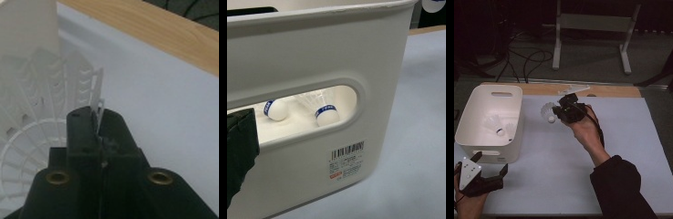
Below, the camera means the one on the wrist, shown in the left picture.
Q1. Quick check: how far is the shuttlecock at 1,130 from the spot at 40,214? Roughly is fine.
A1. approx. 11 cm

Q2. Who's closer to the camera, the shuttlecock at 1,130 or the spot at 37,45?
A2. the shuttlecock at 1,130

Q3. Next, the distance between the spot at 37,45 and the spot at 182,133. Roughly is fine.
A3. approx. 17 cm

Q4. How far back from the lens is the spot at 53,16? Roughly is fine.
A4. approx. 25 cm

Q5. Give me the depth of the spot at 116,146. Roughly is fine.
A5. approx. 8 cm

